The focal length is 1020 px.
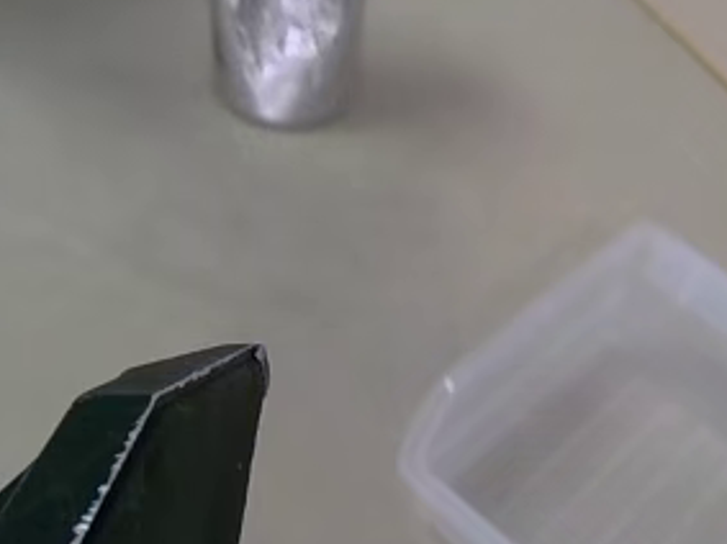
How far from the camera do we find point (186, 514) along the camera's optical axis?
80 mm

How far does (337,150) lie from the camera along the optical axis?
1.183 ft

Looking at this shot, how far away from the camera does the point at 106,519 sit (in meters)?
0.068

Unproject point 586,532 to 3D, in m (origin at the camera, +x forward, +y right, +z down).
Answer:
(0.268, 0.060, 0.070)

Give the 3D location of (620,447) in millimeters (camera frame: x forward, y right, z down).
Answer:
(291, 75, 52)

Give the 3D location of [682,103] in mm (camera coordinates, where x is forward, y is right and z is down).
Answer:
(407, 131, -69)

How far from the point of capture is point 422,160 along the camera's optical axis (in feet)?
1.190

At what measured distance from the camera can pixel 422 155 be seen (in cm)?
36.4

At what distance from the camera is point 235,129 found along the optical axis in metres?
0.362

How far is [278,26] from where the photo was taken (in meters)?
0.336

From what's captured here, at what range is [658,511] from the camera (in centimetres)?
27.7

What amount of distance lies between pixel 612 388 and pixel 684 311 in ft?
0.117

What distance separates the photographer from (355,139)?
0.364 meters
